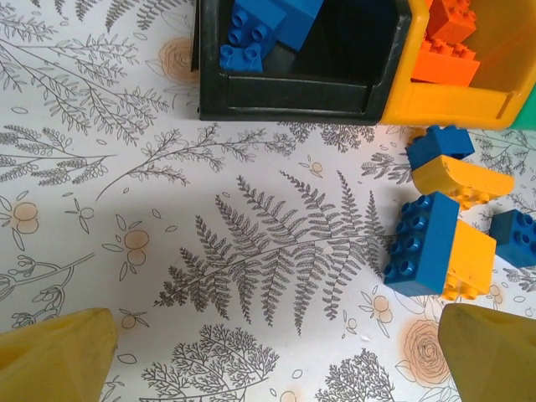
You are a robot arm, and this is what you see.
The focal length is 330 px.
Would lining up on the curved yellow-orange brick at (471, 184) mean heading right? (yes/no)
Yes.
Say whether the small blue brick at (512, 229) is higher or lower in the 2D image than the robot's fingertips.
Higher.
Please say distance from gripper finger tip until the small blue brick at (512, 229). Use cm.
Approx. 22.7 centimetres.
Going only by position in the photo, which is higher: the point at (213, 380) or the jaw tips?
The jaw tips.
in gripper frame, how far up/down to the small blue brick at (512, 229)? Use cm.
5.0 centimetres down.
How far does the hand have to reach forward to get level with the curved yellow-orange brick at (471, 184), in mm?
Approx. 136 millimetres.
